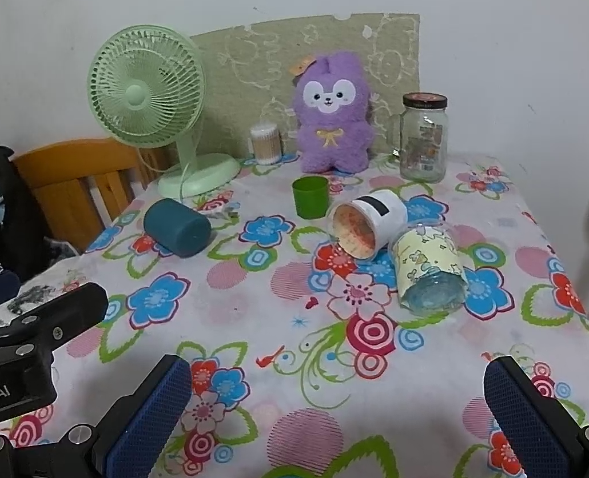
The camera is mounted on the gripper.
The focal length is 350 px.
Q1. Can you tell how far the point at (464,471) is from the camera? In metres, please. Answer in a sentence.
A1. The depth of the point at (464,471) is 0.189 m.

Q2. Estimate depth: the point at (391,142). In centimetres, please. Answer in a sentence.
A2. The distance from the camera to the point at (391,142) is 67.2 cm.

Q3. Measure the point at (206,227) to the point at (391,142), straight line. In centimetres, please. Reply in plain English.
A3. Straight-line distance, the point at (206,227) to the point at (391,142): 41.3 cm.

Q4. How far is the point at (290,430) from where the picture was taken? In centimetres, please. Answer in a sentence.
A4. The camera is separated from the point at (290,430) by 24.7 cm.

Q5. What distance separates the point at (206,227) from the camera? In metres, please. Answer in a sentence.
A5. The depth of the point at (206,227) is 0.468 m.

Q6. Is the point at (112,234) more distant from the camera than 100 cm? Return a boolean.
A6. False

